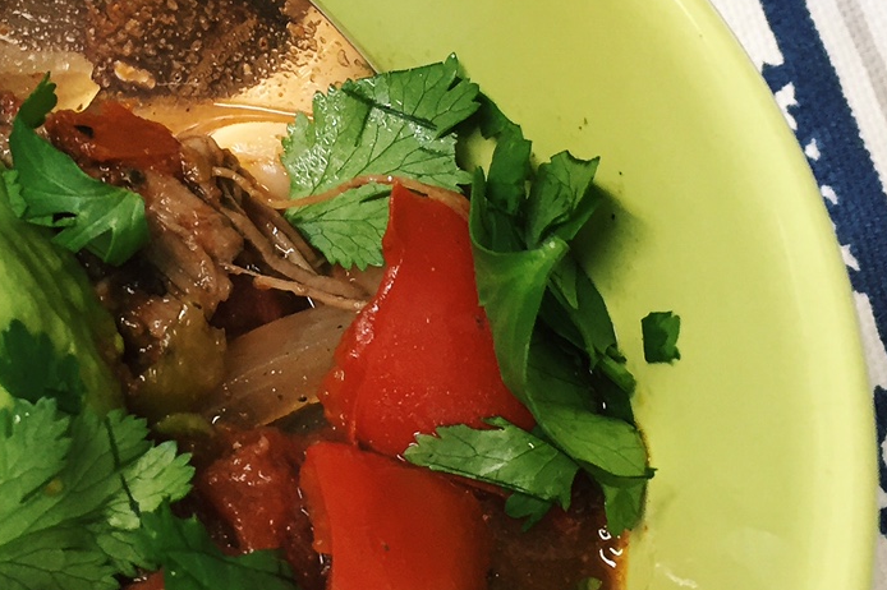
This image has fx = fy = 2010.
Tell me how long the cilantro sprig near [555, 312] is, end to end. 1.6 in.
